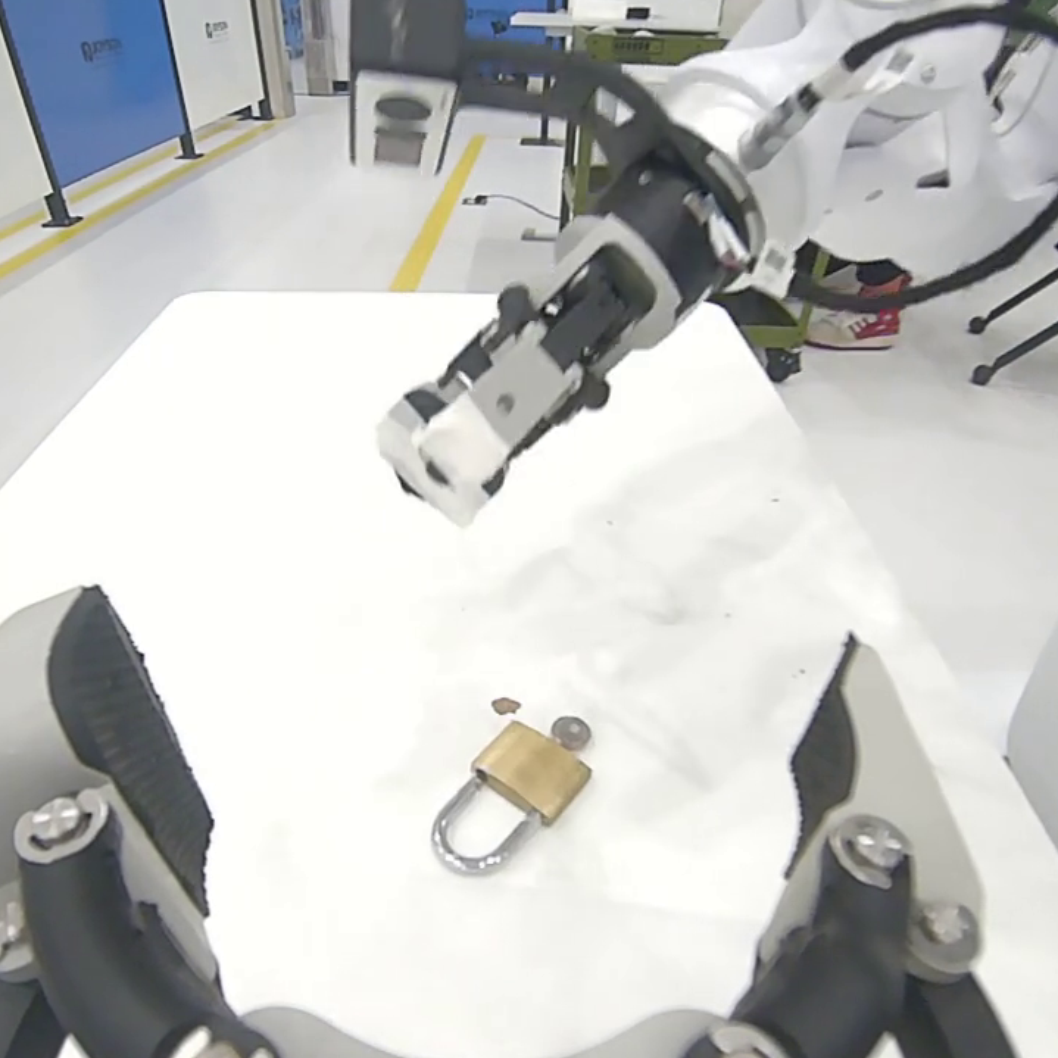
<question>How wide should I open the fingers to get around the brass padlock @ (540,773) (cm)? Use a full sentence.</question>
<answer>The brass padlock @ (540,773) is roughly 4.2 centimeters across.</answer>
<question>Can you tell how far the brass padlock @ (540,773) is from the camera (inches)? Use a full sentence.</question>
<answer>The brass padlock @ (540,773) appears at a camera distance of 12.3 inches.</answer>
